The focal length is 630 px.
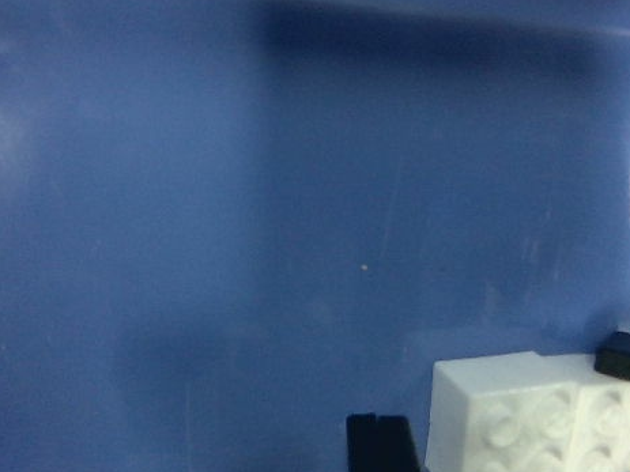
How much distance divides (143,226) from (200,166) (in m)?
0.018

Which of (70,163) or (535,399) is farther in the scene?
(535,399)

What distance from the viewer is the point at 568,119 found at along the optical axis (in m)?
0.165

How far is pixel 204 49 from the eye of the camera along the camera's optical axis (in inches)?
5.35

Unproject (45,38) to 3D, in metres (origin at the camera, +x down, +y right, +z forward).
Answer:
(-0.040, -0.054, 0.127)

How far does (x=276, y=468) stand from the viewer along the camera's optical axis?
16.8cm

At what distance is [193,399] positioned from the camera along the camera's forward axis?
15.6 centimetres

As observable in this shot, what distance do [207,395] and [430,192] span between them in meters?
0.075

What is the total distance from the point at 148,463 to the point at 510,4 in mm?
140

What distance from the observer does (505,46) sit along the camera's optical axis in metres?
0.155

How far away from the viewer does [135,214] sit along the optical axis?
0.462 ft

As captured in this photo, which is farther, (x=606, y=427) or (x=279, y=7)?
(x=606, y=427)

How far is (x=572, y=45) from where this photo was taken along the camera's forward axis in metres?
0.160

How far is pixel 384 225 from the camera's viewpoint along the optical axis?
0.158 m

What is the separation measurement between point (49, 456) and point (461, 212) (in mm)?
117

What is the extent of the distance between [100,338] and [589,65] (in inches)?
5.50

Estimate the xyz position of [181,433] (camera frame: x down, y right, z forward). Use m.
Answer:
(0.049, -0.033, 0.158)

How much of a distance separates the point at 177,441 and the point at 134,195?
6.3 centimetres

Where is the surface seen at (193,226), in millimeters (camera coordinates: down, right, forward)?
(-2, -28, 145)

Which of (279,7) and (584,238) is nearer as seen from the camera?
(279,7)

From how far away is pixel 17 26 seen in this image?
0.125 m
